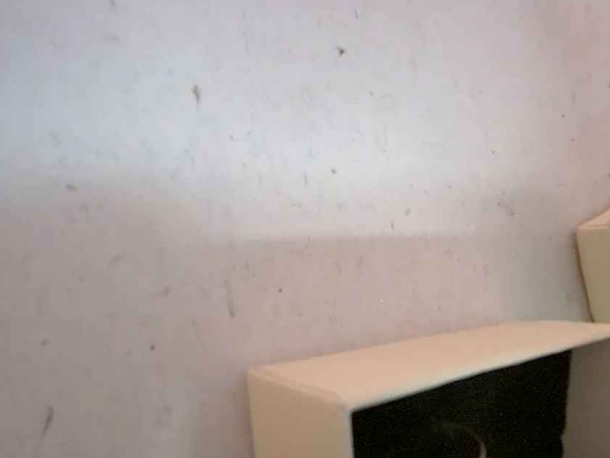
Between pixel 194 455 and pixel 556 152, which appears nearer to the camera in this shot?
pixel 194 455

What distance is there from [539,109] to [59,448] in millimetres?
148

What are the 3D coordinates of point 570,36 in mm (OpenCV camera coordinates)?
(89, -60, 161)

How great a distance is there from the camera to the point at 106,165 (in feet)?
0.286

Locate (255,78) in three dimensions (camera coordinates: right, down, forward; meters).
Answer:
(-0.009, -0.027, 0.101)

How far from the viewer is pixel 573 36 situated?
0.161m

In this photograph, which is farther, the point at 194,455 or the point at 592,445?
the point at 592,445

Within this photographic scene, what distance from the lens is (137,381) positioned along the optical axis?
0.087 metres

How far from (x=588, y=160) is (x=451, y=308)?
0.082 m

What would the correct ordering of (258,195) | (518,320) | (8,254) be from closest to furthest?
(8,254)
(258,195)
(518,320)

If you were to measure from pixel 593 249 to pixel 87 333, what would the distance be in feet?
0.474

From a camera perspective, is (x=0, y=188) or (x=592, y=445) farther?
(x=592, y=445)

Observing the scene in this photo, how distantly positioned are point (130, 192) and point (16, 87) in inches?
0.82

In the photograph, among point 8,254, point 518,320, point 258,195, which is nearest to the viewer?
point 8,254

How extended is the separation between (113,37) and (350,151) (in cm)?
4.9

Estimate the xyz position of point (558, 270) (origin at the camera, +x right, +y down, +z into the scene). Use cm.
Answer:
(8.3, 1.3, 15.0)

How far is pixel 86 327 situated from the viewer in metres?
0.084

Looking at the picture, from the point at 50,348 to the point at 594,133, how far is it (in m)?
0.172

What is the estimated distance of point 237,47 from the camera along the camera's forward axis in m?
0.100

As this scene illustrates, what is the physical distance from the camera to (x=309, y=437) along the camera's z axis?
78 millimetres

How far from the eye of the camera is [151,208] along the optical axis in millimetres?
90

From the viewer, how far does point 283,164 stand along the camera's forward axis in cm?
10.3

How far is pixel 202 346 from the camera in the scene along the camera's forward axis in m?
0.092
